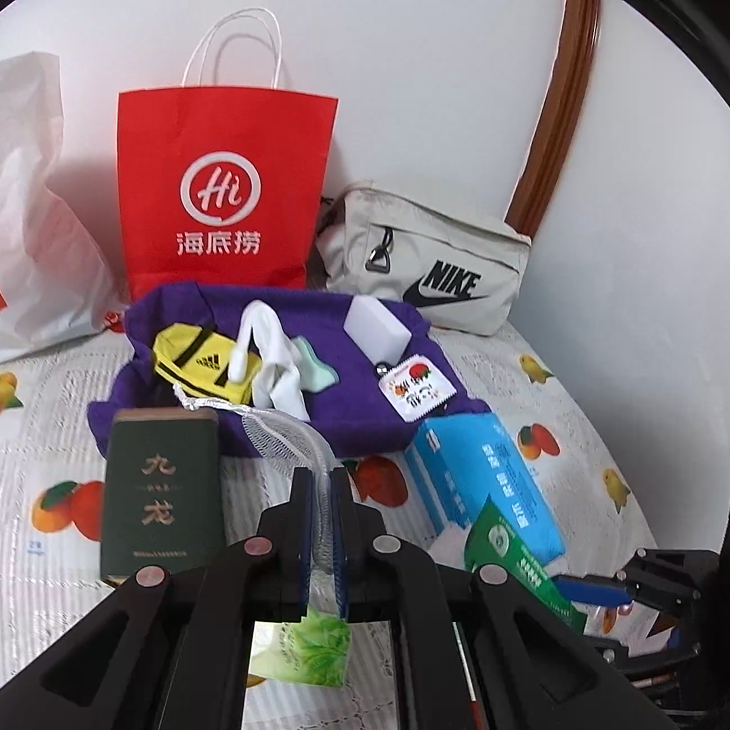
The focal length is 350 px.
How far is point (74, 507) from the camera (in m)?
0.214
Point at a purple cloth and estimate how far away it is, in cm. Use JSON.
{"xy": [357, 404], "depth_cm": 34.9}
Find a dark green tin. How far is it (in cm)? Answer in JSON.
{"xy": [157, 493], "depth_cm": 18.4}
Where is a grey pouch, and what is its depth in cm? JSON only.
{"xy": [430, 263], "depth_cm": 42.6}
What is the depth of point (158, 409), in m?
0.226
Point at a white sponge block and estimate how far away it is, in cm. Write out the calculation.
Location: (376, 325)
Edge pixels: (359, 346), (392, 313)
Apparent span = sqrt((392 - 359)^2 + (346 - 313)^2) = 47 px
Actual span ≈ 5.6 cm
Distance from the camera = focal length * actual span / apparent span = 350 * 5.6 / 47 = 41.7 cm
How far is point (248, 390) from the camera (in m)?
0.306
